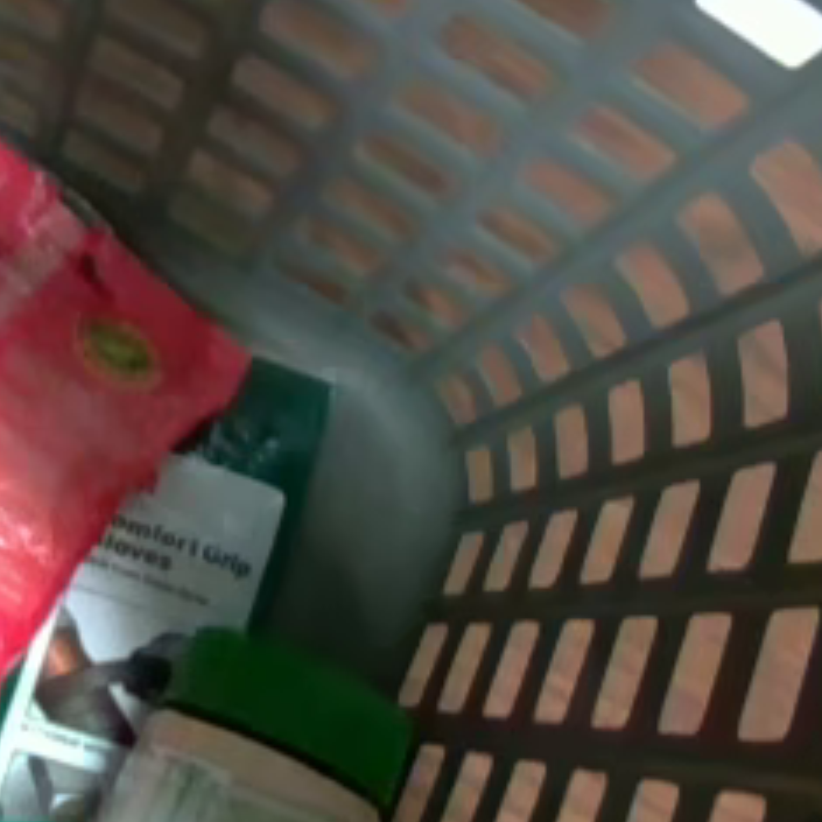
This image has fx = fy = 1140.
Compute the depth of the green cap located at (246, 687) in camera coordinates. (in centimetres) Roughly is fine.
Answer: Around 28 cm.
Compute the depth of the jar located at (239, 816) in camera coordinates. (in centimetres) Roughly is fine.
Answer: Around 27 cm.
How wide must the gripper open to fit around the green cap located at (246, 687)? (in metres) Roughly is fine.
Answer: I'd estimate 0.02 m.
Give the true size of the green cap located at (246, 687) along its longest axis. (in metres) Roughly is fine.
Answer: Maybe 0.06 m.
